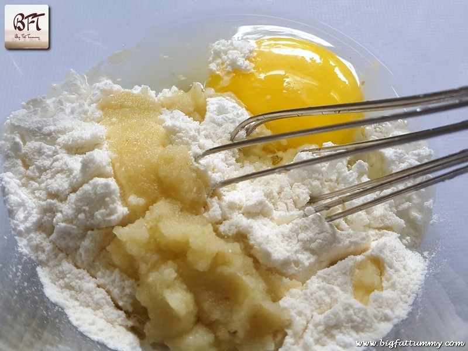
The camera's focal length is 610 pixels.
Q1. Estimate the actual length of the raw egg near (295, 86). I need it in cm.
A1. approx. 4.2 centimeters

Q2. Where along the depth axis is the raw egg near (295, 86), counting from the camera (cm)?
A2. approx. 16.4 centimeters

